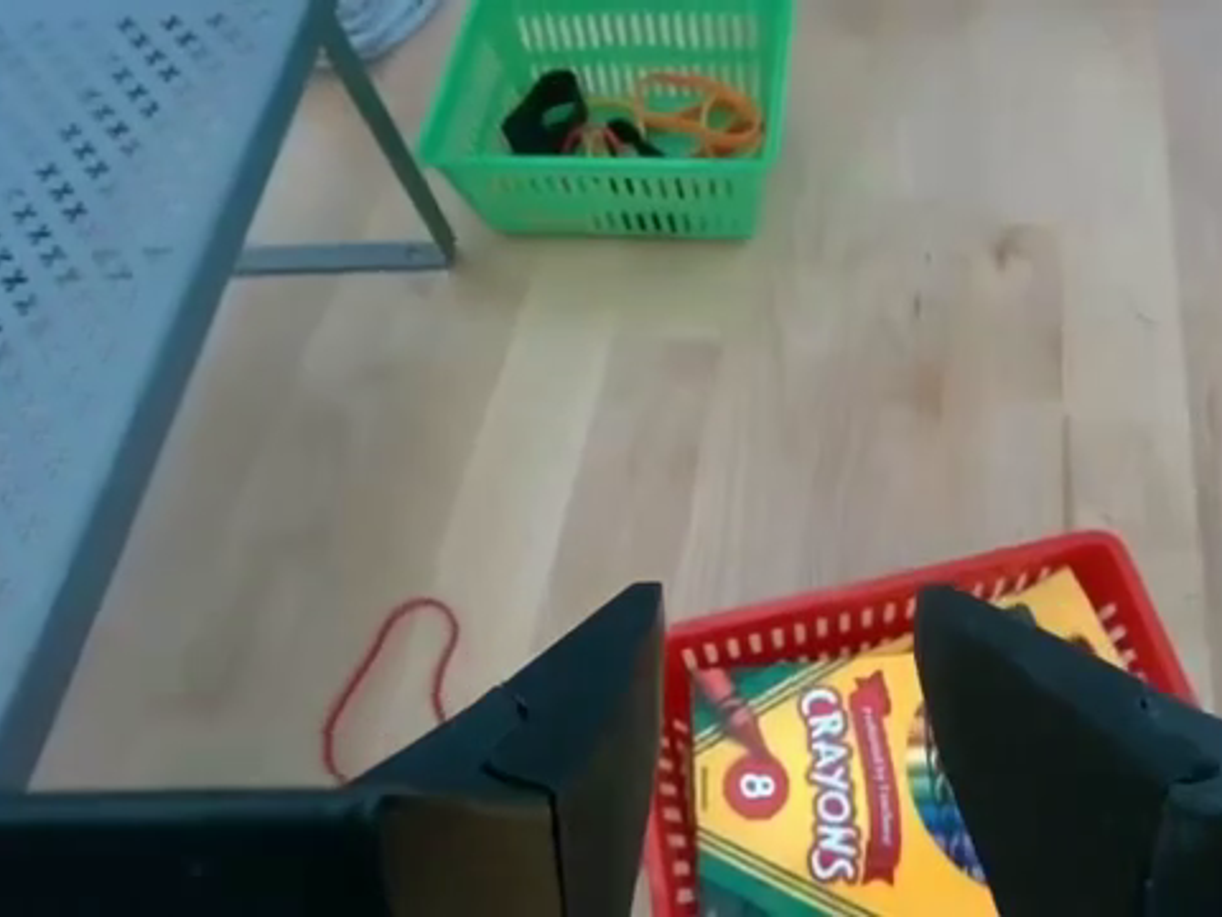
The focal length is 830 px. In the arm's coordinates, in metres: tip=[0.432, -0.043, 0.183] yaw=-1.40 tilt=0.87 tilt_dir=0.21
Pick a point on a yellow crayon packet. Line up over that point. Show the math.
Yellow crayon packet: pixel (851, 780)
Going straight down, the gripper lands at: (782, 780)
Offset right in the image ≈ 0.019 m
Offset up in the image ≈ 0.000 m
Image right, in the arm's axes = (cos(yaw), sin(yaw)) = (cos(-1.40), sin(-1.40)) = (0.170, -0.985)
Image up, in the arm's axes = (-sin(yaw), cos(yaw)) = (0.985, 0.170)
Move = offset right · image right + offset up · image up = 0.019 · (0.170, -0.985) + 0.000 · (0.985, 0.170) = (0.003, -0.019) m
New position = tip + move = (0.432, -0.043) + (0.003, -0.019) = (0.435, -0.062) m
Length of the move = √(0.003² + (-0.019)²) = 0.019 m
Lined up already (within 0.02 m)? 0.019 < 0.02, so yes
